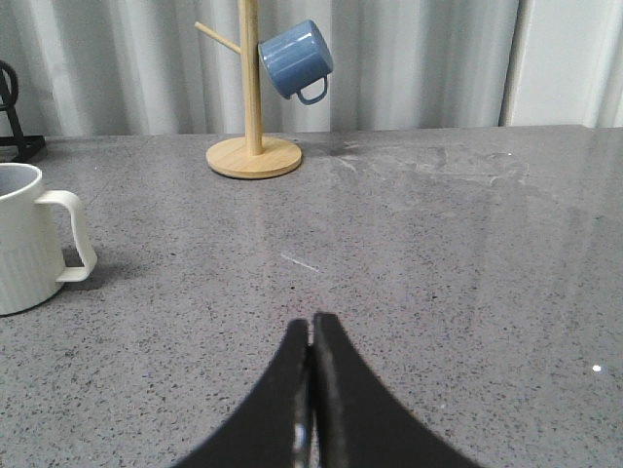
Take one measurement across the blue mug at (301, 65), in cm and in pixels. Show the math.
True span ≈ 7.9 cm
Edge pixels: (271, 80), (329, 52)
Apparent span = √((329 − 271)² + (80 − 52)²) = 64 px
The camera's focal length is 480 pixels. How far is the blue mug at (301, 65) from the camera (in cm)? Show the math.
Depth = focal length × true span ÷ apparent span = 480 × 7.9 ÷ 64 = 59.2 cm
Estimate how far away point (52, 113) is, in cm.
74.7
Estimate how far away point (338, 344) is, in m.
0.097
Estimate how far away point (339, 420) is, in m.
0.072
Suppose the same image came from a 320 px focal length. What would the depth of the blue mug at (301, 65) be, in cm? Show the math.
Depth = focal length × true span ÷ apparent span = 320 × 7.9 ÷ 64 = 39.5 cm
